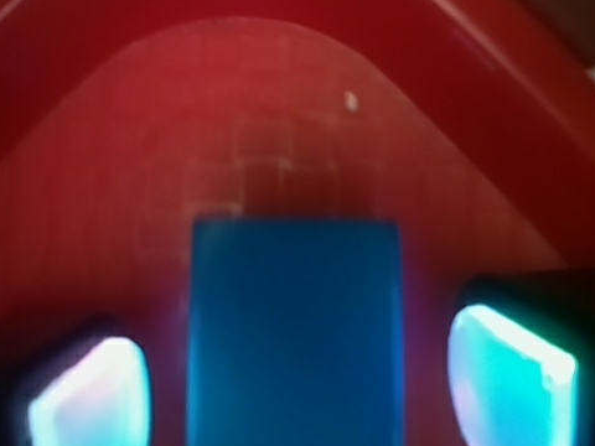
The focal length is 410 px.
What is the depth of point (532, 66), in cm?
6.0
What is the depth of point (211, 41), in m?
0.072
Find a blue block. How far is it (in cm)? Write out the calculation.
Pixel: (296, 342)
Opposite edges: (190, 341), (402, 341)
Size in pixels = 402 - 190 = 212 px
Physical size ~ 2.7 cm
Distance from the camera = focal length * physical size / size in pixels = 410 * 2.7 / 212 = 5.2 cm
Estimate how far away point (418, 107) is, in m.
0.074
